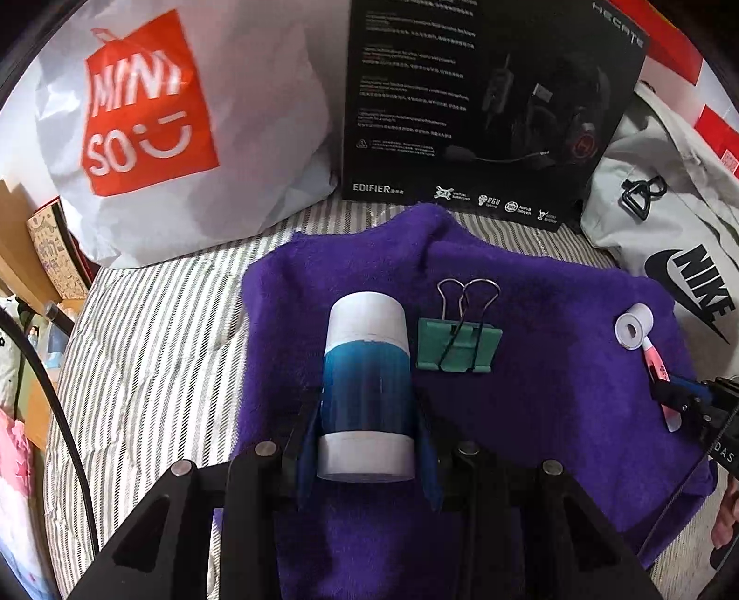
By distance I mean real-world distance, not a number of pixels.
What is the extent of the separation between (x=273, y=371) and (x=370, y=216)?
0.480ft

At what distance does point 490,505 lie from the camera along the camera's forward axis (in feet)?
0.160

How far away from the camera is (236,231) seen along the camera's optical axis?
0.578ft

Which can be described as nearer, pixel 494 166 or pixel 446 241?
pixel 446 241

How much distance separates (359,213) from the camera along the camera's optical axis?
21.8 cm

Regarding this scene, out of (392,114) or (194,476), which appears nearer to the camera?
(194,476)

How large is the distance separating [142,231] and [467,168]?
231 millimetres

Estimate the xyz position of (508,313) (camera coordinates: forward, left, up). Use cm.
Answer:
(16.6, -8.8, -0.7)

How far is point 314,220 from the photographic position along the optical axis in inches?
8.25

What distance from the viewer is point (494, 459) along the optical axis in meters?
0.064

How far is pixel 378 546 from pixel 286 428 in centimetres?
7.4

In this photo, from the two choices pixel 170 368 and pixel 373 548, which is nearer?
pixel 373 548

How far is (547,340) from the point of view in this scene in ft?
0.522

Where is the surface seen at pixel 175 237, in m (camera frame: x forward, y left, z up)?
(0.153, 0.126, 0.043)

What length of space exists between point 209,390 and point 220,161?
0.394 ft

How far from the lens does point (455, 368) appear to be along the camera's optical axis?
141 millimetres

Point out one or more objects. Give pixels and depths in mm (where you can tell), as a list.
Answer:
- white tape roll (633, 329)
- black Edifier headset box (463, 114): 156 mm
- green binder clip (459, 348): 136 mm
- purple towel (556, 417): 130 mm
- white Miniso bag (151, 114)

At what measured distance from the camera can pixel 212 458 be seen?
0.372 ft
